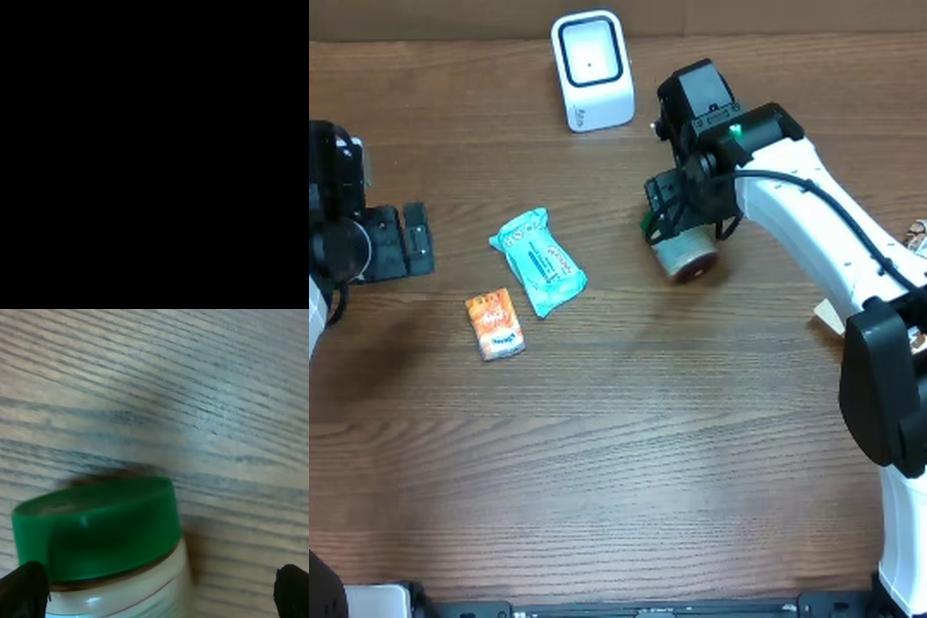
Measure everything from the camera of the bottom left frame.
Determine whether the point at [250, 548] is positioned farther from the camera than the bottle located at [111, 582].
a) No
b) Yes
b) Yes
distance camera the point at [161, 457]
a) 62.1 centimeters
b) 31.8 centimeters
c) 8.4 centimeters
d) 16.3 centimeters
d) 16.3 centimeters
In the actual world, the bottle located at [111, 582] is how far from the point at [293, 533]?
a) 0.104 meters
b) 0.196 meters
a) 0.104 meters
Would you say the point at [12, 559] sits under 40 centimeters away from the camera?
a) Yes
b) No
a) Yes
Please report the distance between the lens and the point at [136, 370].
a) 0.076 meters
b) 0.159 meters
b) 0.159 meters
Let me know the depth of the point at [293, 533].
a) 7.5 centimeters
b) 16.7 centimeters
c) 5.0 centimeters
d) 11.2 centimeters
b) 16.7 centimeters
